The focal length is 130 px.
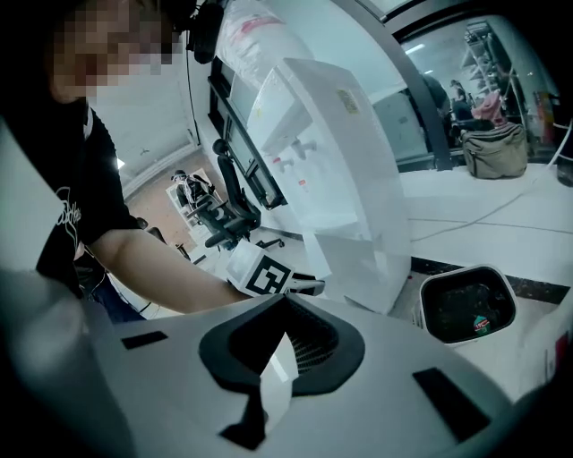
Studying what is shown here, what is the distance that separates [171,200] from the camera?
2637 mm

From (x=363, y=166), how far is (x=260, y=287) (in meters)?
0.311

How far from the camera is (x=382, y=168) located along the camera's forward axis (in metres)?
0.305

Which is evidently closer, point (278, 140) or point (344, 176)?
point (344, 176)

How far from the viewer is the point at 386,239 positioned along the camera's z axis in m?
0.332

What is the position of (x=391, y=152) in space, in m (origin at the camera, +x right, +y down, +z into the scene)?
(0.331, -0.237, 0.336)

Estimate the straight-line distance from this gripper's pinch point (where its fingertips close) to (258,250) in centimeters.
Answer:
8.5

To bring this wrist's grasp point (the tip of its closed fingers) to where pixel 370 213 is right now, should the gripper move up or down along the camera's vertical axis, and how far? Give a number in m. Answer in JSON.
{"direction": "up", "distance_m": 0.083}

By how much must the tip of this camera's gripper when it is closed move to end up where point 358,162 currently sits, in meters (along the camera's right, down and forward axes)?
(0.158, -0.190, 0.146)

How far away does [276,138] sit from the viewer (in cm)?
34.0

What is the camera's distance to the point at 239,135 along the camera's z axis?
69.55 inches

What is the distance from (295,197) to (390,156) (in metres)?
0.348

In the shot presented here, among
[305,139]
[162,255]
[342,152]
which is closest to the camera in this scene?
[162,255]

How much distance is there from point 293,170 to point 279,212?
1.120 m

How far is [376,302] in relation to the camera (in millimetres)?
454

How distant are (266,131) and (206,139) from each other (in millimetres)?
2840

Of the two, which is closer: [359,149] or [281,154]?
[359,149]

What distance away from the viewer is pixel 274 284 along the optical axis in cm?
18.7

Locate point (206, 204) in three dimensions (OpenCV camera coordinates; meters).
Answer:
(-0.646, -0.178, 0.976)

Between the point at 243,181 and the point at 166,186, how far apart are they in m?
2.150

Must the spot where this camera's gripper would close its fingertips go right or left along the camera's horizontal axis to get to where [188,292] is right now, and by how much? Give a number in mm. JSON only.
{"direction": "left", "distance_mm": 137}

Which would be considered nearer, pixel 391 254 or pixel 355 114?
pixel 355 114

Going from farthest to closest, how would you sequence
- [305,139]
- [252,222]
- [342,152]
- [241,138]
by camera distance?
[241,138] > [252,222] > [305,139] > [342,152]

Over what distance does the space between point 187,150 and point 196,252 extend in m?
2.576

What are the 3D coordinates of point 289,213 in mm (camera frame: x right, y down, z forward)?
(20, -132, 1327)

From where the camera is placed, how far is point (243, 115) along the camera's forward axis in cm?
138.0

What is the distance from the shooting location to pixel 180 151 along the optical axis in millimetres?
2572
